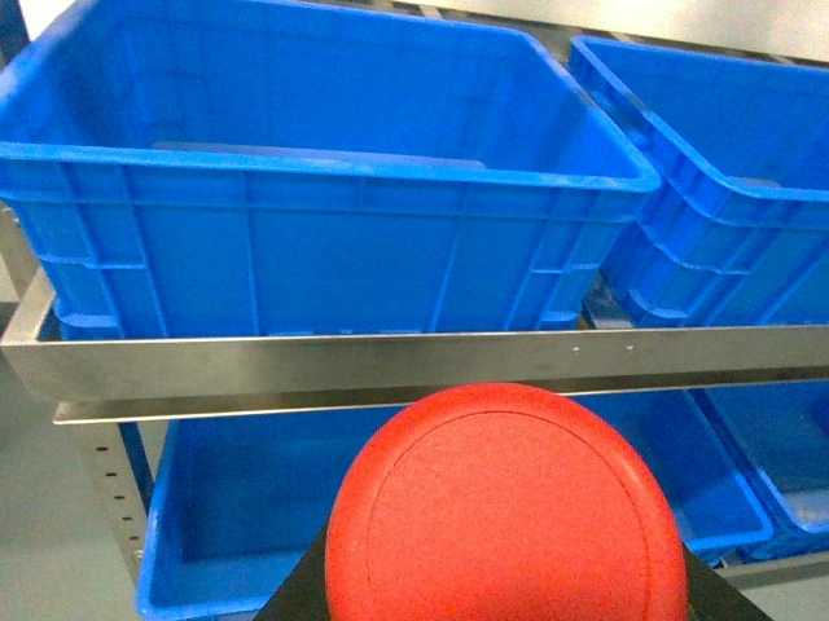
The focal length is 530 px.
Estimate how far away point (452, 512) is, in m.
0.069
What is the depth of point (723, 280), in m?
0.450
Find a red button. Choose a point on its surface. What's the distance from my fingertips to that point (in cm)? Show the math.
Where the fingertips would meet: at (473, 443), depth ≈ 10.0 cm
Red button: at (505, 511), depth ≈ 6.9 cm
Ahead = object depth - fingertip depth = 6.9 - 10.0 = -3.1 cm
Right of the fingertips ≈ 0.2 cm
Down from the fingertips ≈ 0.2 cm
Straight-line distance = √(ahead² + right² + down²) = √((-3.1)² + 0.2² + 0.2²) = 3.1 cm
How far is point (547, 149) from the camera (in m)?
0.513
